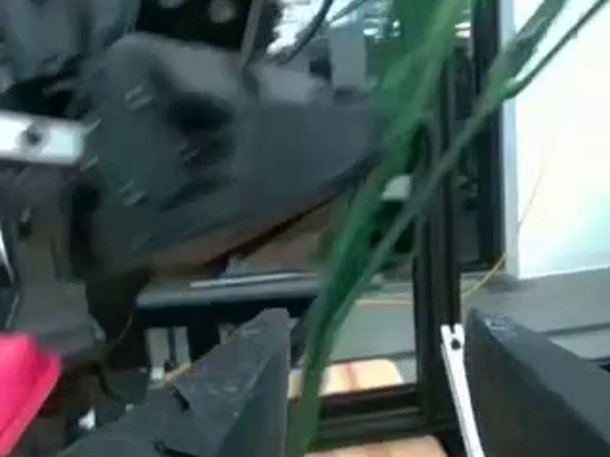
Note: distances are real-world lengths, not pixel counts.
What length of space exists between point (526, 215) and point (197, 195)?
349.9 cm

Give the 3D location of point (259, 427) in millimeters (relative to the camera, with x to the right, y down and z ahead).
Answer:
(-6, 25, 77)

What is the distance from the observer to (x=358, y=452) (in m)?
0.585

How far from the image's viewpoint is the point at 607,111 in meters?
3.280

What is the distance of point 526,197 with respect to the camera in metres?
3.400

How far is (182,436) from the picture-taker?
63mm

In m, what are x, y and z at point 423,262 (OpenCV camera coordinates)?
(0.108, 0.032, 0.563)

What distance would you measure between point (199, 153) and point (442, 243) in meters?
0.430

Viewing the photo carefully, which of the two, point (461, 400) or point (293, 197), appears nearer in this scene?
point (293, 197)

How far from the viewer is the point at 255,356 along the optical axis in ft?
0.280

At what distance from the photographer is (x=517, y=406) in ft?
0.274

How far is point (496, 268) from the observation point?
3.522m

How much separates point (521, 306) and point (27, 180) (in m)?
3.154

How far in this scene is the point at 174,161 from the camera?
15.5cm

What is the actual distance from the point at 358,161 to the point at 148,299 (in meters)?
0.776

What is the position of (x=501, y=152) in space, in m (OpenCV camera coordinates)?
(1.077, -0.417, 3.382)

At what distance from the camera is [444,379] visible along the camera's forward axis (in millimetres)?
578

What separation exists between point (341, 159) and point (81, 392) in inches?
20.67

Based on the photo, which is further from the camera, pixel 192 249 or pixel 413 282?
pixel 413 282
